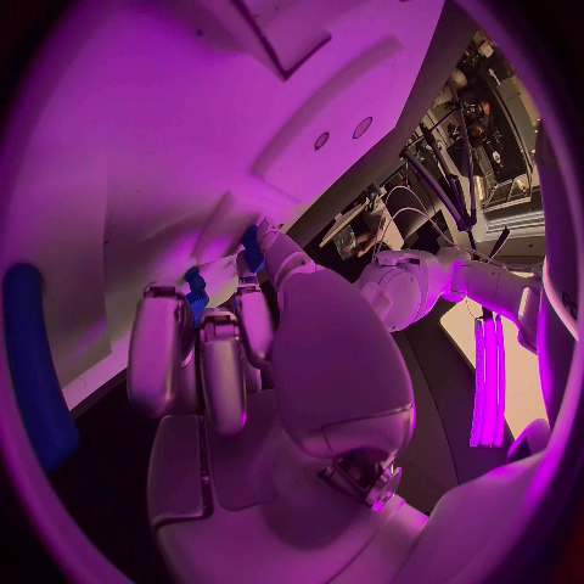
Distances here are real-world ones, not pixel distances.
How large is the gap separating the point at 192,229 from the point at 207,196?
2.1 cm

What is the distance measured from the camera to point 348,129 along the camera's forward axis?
0.304 feet

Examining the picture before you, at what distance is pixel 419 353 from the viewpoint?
68.67 inches

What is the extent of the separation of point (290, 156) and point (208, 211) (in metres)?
0.054

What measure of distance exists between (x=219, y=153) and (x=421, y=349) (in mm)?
2612

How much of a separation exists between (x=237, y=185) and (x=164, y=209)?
4.3 centimetres

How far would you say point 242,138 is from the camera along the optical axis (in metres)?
0.062

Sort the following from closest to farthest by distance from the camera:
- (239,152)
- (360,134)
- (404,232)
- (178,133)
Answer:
(178,133) → (239,152) → (360,134) → (404,232)

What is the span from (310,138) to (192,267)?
113mm

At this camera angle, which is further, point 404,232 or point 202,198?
point 404,232

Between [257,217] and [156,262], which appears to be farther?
[257,217]

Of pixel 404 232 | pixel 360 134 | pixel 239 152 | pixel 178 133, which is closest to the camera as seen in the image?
pixel 178 133

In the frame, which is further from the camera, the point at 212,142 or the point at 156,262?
the point at 156,262

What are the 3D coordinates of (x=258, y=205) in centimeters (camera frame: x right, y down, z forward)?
(-2.0, -5.0, 11.2)

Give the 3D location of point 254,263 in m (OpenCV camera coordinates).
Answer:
(-0.025, -0.018, 0.127)

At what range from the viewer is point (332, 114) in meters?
0.071

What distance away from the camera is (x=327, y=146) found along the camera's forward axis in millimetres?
99

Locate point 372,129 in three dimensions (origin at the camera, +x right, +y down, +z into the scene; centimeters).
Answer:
(8.0, -12.1, 11.3)

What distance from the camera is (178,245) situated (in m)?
0.086

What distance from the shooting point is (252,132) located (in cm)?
6.3

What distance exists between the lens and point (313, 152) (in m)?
0.095

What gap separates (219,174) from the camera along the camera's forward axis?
7.1 cm

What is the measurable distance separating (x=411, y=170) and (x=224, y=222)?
1532 mm
